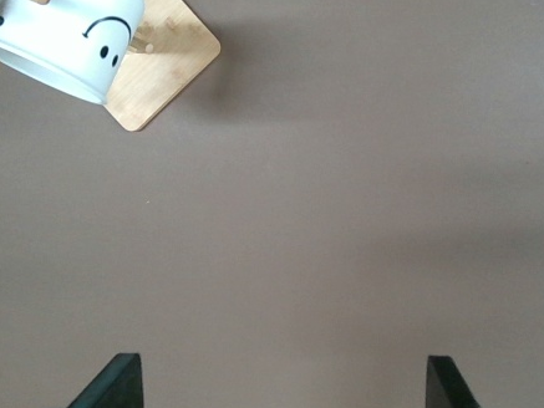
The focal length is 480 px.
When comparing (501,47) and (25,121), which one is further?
(25,121)

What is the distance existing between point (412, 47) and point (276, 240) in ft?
0.963

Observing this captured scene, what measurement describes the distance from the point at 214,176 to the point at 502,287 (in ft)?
1.302

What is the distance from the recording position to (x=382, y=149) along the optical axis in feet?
1.944

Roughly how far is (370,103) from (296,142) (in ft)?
0.337

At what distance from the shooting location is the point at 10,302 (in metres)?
0.686

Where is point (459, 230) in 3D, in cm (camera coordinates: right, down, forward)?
(23.9, 3.4, 59.4)

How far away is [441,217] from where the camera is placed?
59.5 cm

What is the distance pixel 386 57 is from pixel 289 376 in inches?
17.06

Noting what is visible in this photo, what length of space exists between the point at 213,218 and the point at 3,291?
30.9 cm

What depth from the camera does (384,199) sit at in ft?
1.973

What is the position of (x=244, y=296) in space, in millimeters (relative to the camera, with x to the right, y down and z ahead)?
(-35, 122, 643)

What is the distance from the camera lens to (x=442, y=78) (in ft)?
1.873

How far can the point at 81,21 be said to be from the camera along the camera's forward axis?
33.1cm

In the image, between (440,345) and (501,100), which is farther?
(440,345)

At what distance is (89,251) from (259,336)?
252mm

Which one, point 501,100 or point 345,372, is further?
point 345,372

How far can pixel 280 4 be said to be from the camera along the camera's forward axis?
583 millimetres

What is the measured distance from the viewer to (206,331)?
25.86 inches

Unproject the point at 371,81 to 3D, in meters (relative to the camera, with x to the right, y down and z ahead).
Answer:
(0.123, -0.151, 0.583)

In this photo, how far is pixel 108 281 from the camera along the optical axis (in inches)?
26.13
